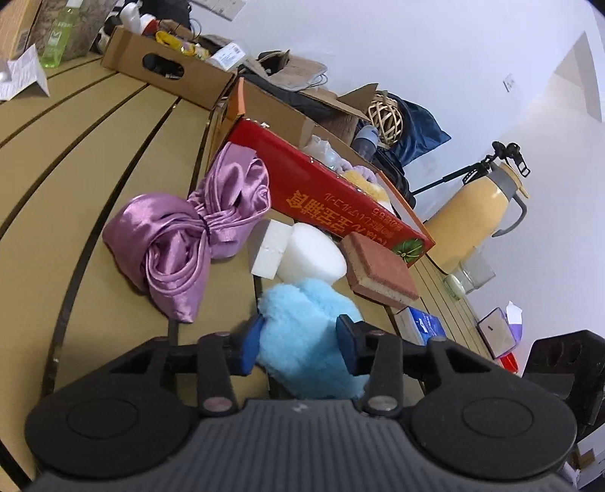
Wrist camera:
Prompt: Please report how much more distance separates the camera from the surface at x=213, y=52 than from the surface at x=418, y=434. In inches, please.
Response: 18.0

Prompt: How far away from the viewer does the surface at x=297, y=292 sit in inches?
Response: 6.2

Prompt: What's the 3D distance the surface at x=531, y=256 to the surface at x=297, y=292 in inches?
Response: 84.8

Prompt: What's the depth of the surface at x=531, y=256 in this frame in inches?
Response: 60.2

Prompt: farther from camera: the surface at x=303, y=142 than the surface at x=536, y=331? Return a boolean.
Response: False

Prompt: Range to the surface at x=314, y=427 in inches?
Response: 2.0

